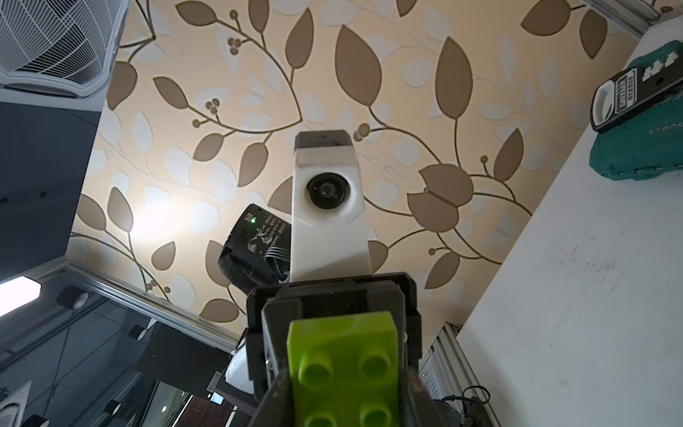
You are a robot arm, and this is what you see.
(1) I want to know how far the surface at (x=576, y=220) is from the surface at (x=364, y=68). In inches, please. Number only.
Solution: 20
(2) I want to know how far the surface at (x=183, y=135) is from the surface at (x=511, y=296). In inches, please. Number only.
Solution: 32
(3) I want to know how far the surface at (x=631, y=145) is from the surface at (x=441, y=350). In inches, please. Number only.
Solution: 22
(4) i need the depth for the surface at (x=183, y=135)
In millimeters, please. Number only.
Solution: 713
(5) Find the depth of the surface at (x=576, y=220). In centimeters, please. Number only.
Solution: 53
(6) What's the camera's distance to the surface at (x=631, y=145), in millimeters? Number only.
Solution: 432
